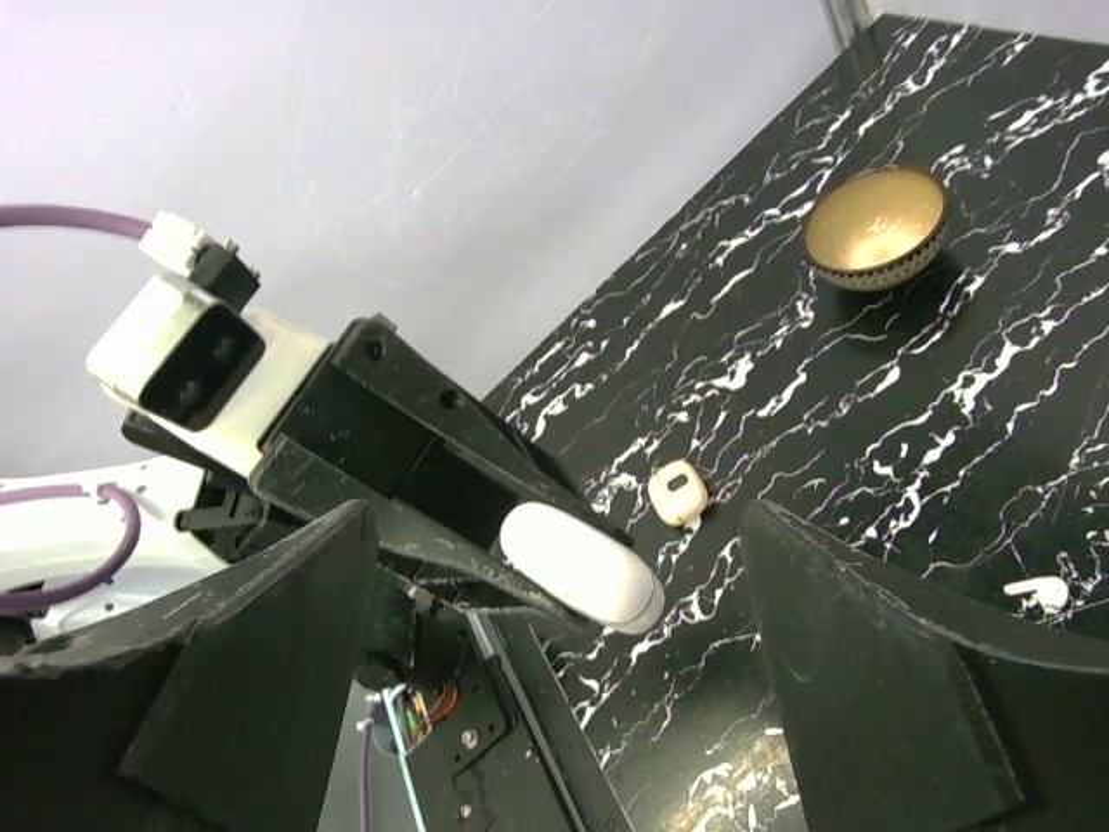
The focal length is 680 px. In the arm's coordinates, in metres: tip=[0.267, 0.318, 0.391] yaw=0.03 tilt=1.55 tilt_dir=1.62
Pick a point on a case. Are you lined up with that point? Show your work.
Case: at (581, 562)
Spot straight below the gripper: (909, 786)
Error right in the picture: about -0.023 m
Error up in the picture: about 0.014 m
Picture right, in the arm's axes = (cos(yaw), sin(yaw)) = (cos(0.03), sin(0.03)) = (1.000, 0.030)
Picture up, in the arm's axes = (-sin(yaw), cos(yaw)) = (-0.030, 1.000)
Move = error right * picture right + error up * picture up = -0.023 * (1.000, 0.030) + 0.014 * (-0.030, 1.000) = (-0.023, 0.013) m
New position = tip + move = (0.267, 0.318) + (-0.023, 0.013) = (0.244, 0.331) m
Length of the move = sqrt((-0.023)^2 + 0.013^2) = 0.026 m
Lined up (within 0.02 m)? 0.026 >= 0.02, so no
